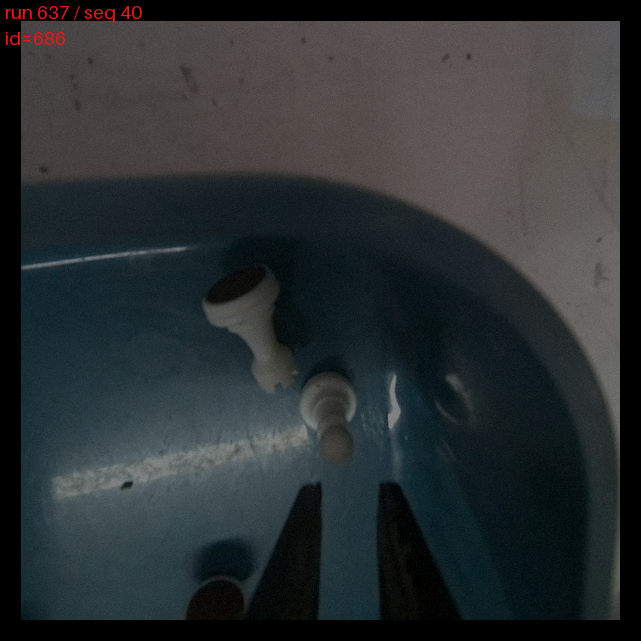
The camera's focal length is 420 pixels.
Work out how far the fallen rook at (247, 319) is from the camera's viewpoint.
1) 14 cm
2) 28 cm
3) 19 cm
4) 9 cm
4)
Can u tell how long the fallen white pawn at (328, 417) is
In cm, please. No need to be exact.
2 cm
